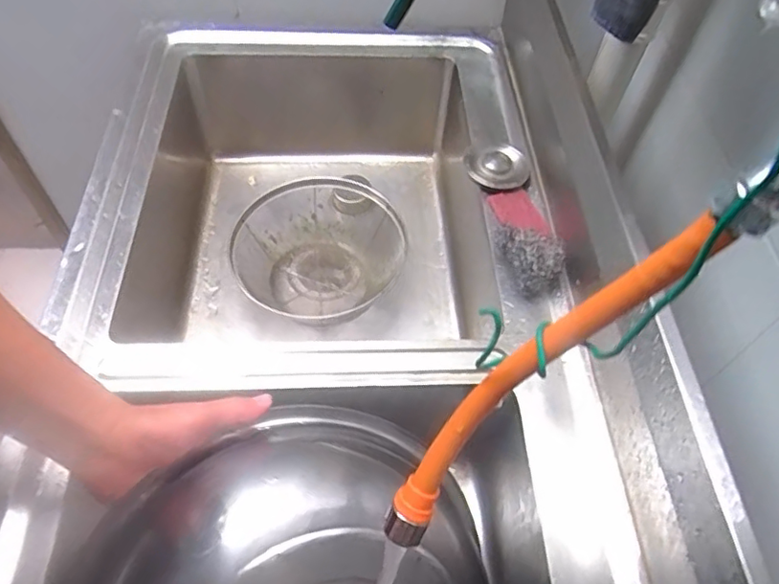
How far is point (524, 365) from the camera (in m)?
0.264
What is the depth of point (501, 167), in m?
0.739
